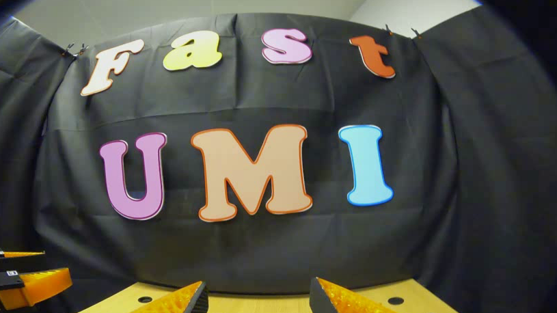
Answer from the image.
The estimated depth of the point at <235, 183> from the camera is 64 cm.
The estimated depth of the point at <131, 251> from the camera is 57 cm.
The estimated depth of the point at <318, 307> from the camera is 11 cm.
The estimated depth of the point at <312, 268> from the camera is 61 cm.
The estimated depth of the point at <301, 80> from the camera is 71 cm.
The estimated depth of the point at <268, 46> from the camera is 72 cm.
